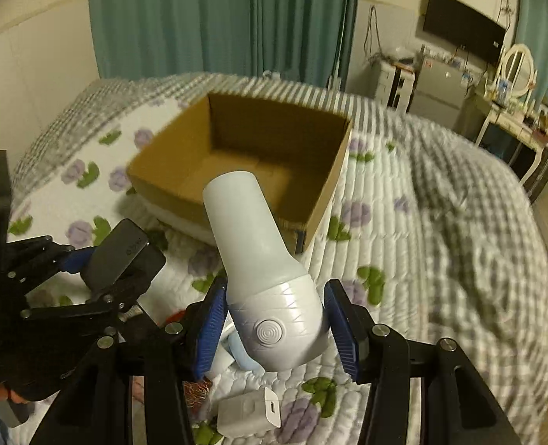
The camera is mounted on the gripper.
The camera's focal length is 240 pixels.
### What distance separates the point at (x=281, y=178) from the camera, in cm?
Looks like 35.9 cm.

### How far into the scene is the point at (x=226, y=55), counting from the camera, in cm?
Somewhere near 154.3 cm.

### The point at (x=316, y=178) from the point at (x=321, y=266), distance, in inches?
Estimated: 5.6 in.

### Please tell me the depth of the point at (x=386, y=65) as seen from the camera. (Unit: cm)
The point at (x=386, y=65) sits about 124.8 cm away.

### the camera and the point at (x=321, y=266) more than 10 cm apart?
Yes

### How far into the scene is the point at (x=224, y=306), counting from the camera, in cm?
About 10.1 cm.

